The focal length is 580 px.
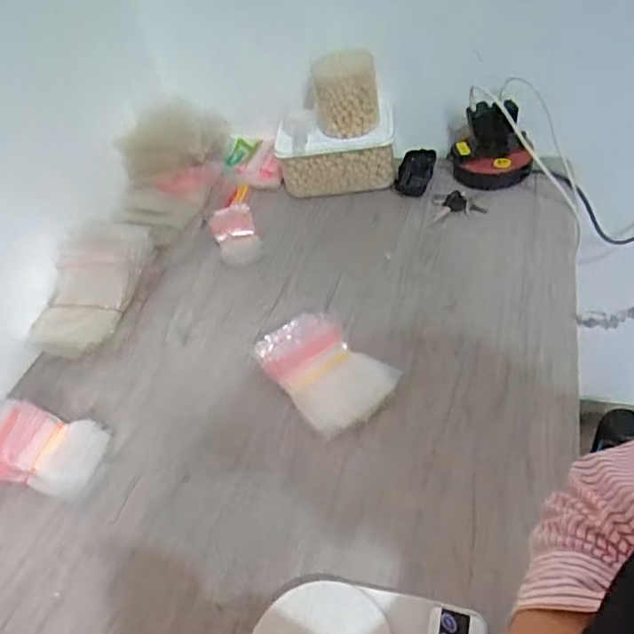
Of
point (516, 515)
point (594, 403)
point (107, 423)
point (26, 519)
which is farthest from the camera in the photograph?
point (594, 403)

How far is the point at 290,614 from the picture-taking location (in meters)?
0.473

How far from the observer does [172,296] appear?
87.0 cm

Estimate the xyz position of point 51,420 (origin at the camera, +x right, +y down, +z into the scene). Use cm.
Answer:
(-30.1, 11.7, 66.1)

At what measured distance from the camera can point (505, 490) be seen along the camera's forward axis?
1.844 ft

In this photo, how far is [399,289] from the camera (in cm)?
78.4

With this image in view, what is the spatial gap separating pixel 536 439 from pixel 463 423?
75 millimetres

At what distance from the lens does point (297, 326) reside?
693mm

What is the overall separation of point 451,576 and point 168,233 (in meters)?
0.627

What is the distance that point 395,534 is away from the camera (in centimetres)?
54.1

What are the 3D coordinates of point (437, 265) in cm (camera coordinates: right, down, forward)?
(16.7, -7.1, 81.0)

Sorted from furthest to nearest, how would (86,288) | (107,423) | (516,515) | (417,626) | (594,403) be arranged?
(594,403), (86,288), (107,423), (516,515), (417,626)

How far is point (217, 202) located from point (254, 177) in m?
0.127

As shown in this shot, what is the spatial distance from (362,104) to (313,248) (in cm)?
22.8

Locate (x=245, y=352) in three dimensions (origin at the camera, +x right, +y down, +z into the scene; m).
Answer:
(-0.090, 0.045, 0.734)

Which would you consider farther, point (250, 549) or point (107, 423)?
point (107, 423)

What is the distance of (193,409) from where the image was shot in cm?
69.2

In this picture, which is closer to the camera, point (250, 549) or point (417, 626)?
point (417, 626)

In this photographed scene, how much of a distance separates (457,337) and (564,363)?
0.402 ft

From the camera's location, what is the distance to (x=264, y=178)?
3.420ft

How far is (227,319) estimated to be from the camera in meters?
0.796

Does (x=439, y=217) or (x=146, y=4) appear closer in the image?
(x=439, y=217)

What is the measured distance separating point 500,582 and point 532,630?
219 millimetres
